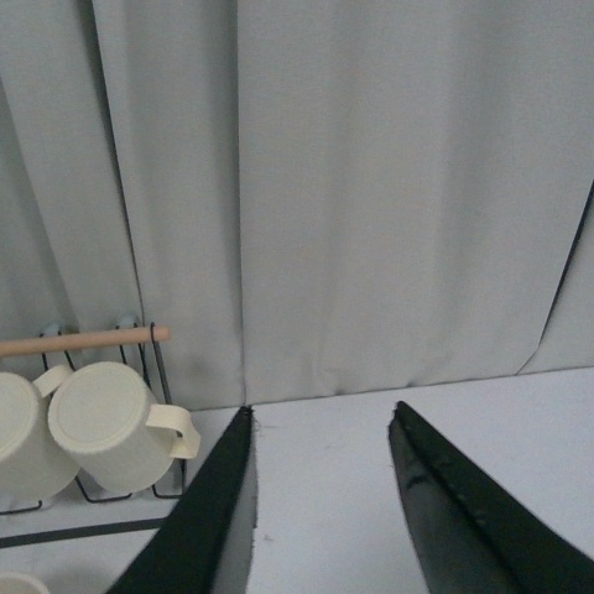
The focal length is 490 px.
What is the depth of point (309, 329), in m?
0.506
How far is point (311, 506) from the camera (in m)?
0.466
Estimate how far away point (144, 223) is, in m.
0.407
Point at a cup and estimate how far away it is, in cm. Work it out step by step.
Pixel: (107, 420)
Opposite edges: (83, 467), (152, 394)
Size in pixels = √((152 − 83)² + (467 − 394)²) = 100 px
Real size ≈ 7.2 cm
Depth = focal length × real size ÷ size in pixels = 490 × 7.2 ÷ 100 = 35.3 cm
